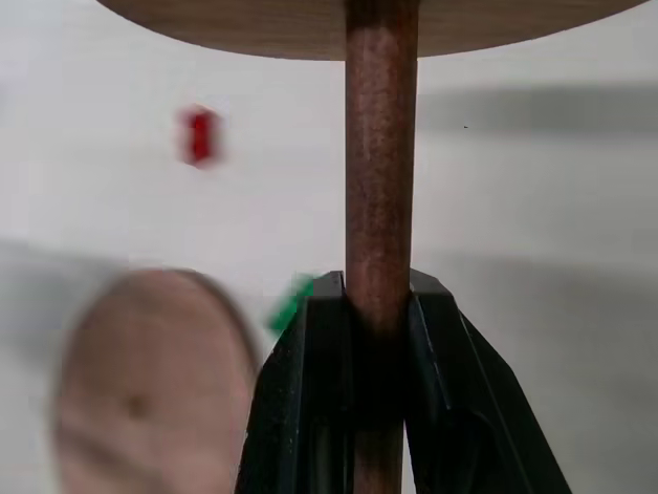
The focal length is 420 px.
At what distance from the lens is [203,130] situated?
0.794 ft

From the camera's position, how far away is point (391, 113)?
7.6 centimetres

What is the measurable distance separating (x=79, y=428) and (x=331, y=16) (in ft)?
0.834

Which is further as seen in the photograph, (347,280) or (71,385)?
(71,385)

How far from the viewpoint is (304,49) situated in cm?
11.2

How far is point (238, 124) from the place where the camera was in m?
0.232

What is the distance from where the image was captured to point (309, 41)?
0.103 meters

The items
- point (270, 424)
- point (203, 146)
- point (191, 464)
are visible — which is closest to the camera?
point (270, 424)

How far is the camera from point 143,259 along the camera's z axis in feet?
0.812

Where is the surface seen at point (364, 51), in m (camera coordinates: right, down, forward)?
(0.007, -0.036, 0.076)

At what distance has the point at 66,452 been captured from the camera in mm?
234

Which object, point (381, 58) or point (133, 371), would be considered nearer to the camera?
point (381, 58)

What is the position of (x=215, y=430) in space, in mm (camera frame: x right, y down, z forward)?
(-54, 87, 195)

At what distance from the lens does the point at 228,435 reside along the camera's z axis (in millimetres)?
191

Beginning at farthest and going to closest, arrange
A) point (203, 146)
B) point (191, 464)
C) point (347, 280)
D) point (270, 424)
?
point (203, 146), point (191, 464), point (347, 280), point (270, 424)

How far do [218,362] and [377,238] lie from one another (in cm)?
15.0

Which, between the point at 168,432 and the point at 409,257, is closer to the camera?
the point at 409,257

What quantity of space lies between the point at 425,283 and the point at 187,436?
0.168 meters

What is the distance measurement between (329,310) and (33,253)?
30.4 centimetres

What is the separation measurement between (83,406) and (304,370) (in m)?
0.228

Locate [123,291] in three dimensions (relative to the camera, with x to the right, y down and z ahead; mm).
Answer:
(-117, 25, 234)

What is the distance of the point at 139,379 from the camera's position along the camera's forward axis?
218 mm

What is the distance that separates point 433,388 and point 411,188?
0.119ft
